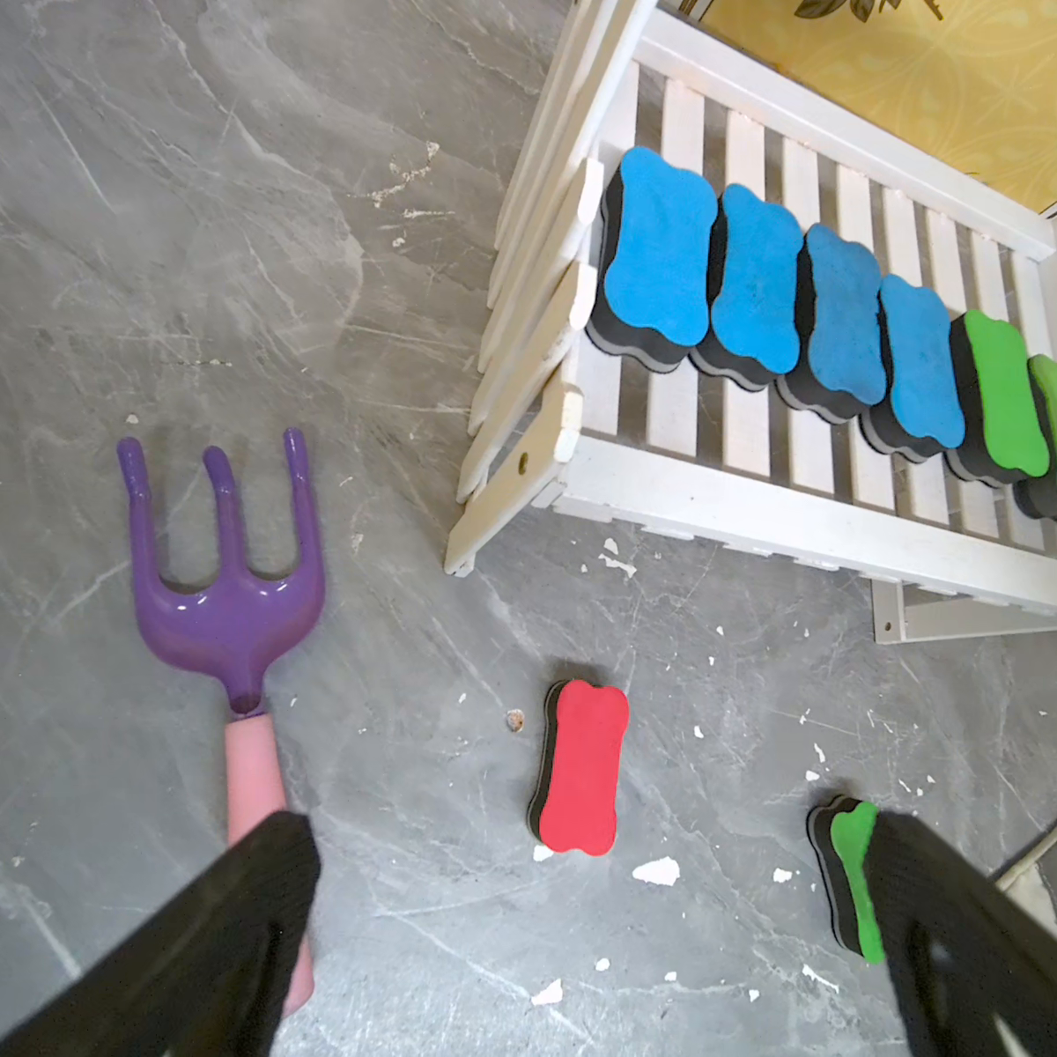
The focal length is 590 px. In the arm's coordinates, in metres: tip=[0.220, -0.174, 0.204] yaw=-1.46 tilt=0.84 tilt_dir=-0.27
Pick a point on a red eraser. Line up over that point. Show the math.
Red eraser: at (592, 710)
Going straight down, the gripper lands at: (418, 753)
Error right in the image: about 0.078 m
Error up in the image: about 0.016 m
Image right, in the arm's axes = (cos(yaw), sin(yaw)) = (cos(-1.46), sin(-1.46)) = (0.111, -0.994)
Image up, in the arm's axes = (-sin(yaw), cos(yaw)) = (0.994, 0.111)
Move = error right * image right + error up * image up = 0.078 * (0.111, -0.994) + 0.016 * (0.994, 0.111) = (0.025, -0.076) m
Goal = tip + move = (0.220, -0.174) + (0.025, -0.076) = (0.245, -0.250) m
Distance to move = sqrt(0.025^2 + (-0.076)^2) = 0.080 m
Lined up to begin with (within 0.02 m)? 0.080 >= 0.02, so no
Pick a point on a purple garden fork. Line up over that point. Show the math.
Purple garden fork: at (228, 629)
Going straight down, the gripper lands at: (418, 753)
Error right in the image: about -0.083 m
Error up in the image: about 0.048 m
Image right, in the arm's axes = (cos(yaw), sin(yaw)) = (cos(-1.46), sin(-1.46)) = (0.111, -0.994)
Image up, in the arm's axes = (-sin(yaw), cos(yaw)) = (0.994, 0.111)
Move = error right * image right + error up * image up = -0.083 * (0.111, -0.994) + 0.048 * (0.994, 0.111) = (0.038, 0.088) m
Goal = tip + move = (0.220, -0.174) + (0.038, 0.088) = (0.258, -0.086) m
Distance to move = sqrt(0.038^2 + 0.088^2) = 0.096 m
Lined up to begin with (within 0.02 m)? 0.096 >= 0.02, so no
